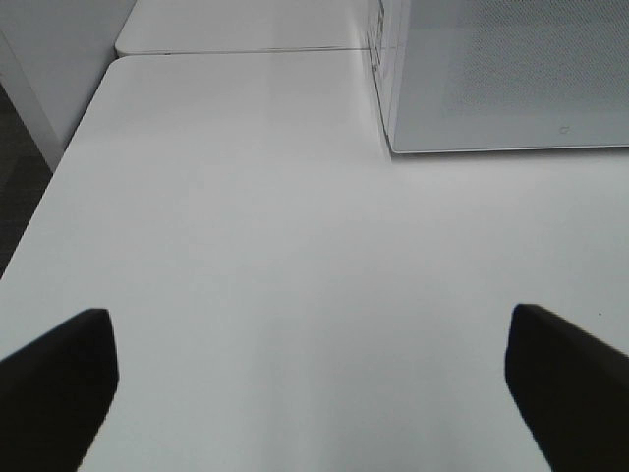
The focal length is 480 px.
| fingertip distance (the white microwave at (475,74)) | 38 centimeters |
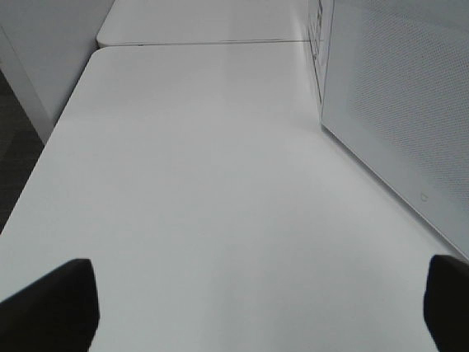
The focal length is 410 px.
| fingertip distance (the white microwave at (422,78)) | 27 centimeters |
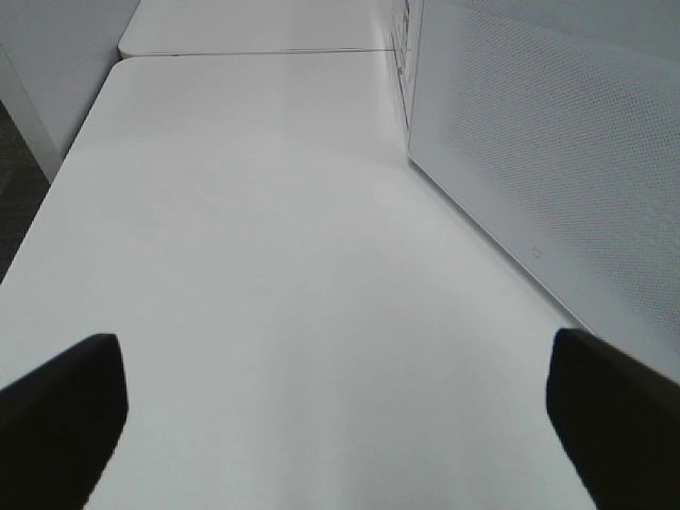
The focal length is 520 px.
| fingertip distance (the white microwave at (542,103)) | 27 centimeters |
